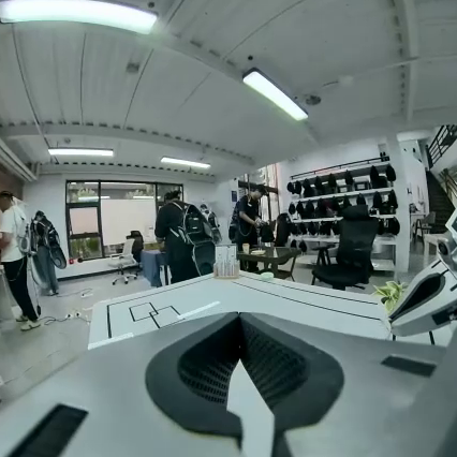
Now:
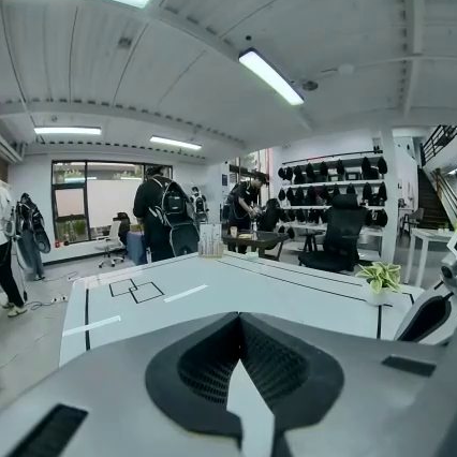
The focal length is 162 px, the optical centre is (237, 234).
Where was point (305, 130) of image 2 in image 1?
[311, 143]
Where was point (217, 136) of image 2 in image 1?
[225, 154]
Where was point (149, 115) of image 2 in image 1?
[159, 136]
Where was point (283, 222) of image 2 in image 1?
[295, 236]
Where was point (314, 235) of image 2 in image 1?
[327, 248]
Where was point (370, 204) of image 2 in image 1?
[381, 213]
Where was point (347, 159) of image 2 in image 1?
[354, 169]
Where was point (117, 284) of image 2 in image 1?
[137, 308]
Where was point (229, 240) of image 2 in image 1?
[241, 257]
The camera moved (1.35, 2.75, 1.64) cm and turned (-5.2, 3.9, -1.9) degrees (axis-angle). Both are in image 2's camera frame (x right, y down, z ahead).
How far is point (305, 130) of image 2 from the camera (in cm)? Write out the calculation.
Same point in image 1: (311, 143)
Lens distortion: too large to triangulate
Estimated depth ≈ 326.9 cm
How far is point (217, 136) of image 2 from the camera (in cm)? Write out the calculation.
Same point in image 1: (225, 154)
Lens distortion: too large to triangulate
Estimated depth ≈ 370.5 cm
